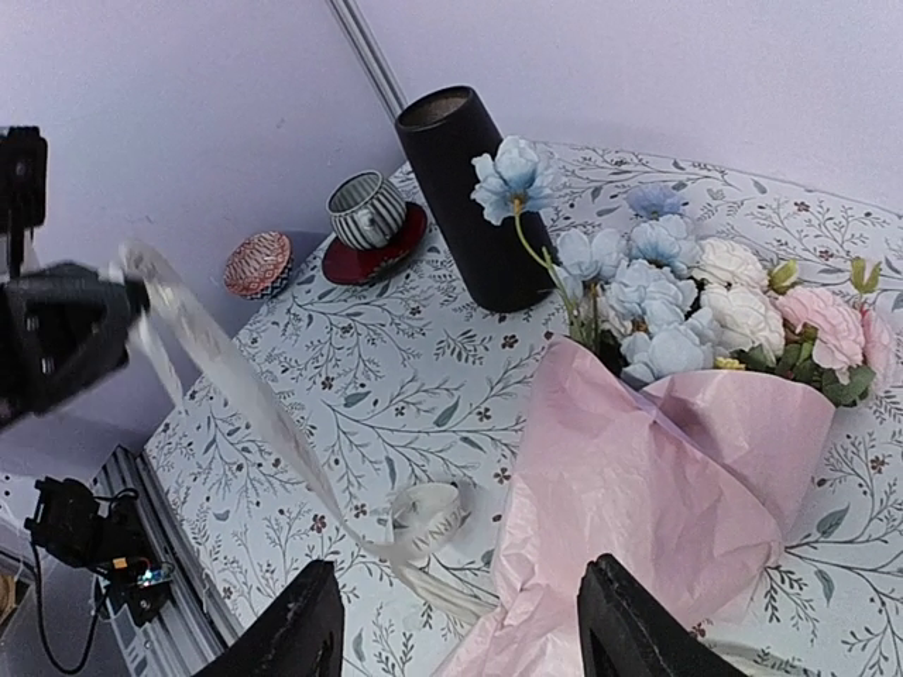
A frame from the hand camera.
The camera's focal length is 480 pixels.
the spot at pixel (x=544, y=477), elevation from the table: 10.1 cm.
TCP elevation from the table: 25.1 cm.
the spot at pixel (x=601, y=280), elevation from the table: 8.4 cm.
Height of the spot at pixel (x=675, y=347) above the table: 11.8 cm.
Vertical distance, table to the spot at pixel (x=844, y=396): 2.4 cm.
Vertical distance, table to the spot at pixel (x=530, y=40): 16.1 cm.
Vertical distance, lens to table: 34.9 cm.
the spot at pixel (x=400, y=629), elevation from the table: 0.0 cm.
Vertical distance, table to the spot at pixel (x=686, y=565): 9.0 cm.
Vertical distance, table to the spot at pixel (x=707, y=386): 10.7 cm.
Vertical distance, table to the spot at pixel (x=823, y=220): 0.0 cm.
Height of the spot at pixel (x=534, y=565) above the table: 6.9 cm.
